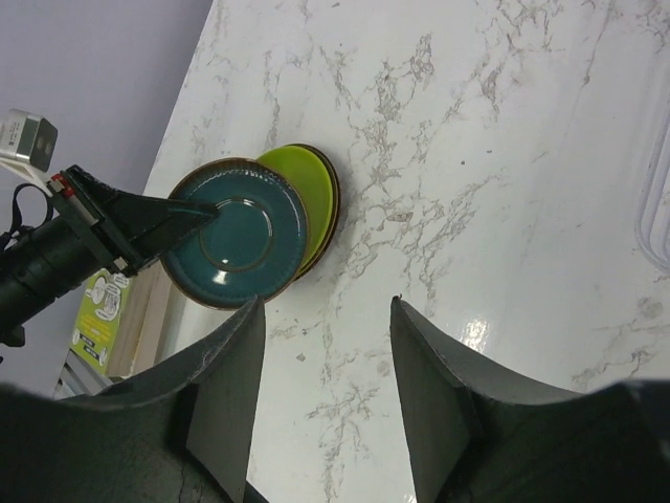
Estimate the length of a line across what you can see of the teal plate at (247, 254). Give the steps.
Physical size ~ 14.0 cm
Edge pixels: (226, 308), (247, 159)
Size in the image = sqrt((247 - 226)**2 + (308 - 159)**2) = 150 px
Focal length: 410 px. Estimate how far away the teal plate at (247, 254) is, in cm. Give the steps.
Distance = focal length * physical size / size in the image = 410 * 14.0 / 150 = 38.3 cm
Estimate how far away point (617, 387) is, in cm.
3.6
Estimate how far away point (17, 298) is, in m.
0.321
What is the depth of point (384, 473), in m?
0.332
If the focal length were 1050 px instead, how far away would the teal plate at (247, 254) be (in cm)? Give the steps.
Distance = focal length * physical size / size in the image = 1050 * 14.0 / 150 = 98.0 cm
